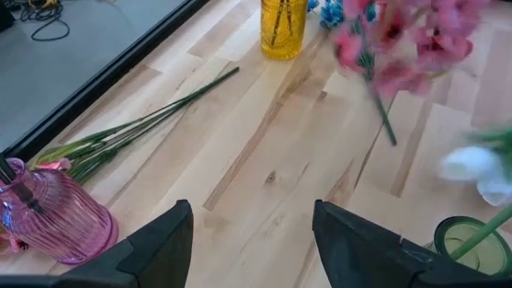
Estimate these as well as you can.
Assuming they are the same real size, which would fill less of this camera's frame, the pink vase located at (64, 224) or the yellow vase located at (287, 19)?
1: the pink vase
2: the yellow vase
Answer:
2
Would rotating the camera to the right push the pink vase located at (64, 224) further from the centre of view?
1: no
2: yes
Answer:
2
If the camera's far clipping plane were pulled steadily inward, which of the pink vase located at (64, 224) or the yellow vase located at (287, 19) would get clipped first?
1: the pink vase
2: the yellow vase
Answer:
2
Picture a shutter sliding up over the image from the bottom. Which gets covered first: the pink vase located at (64, 224) or the yellow vase located at (287, 19)?
1: the yellow vase
2: the pink vase
Answer:
2
Would a robot that believes the pink vase located at (64, 224) is further right than the yellow vase located at (287, 19) in this view be mistaken?
1: yes
2: no
Answer:
1
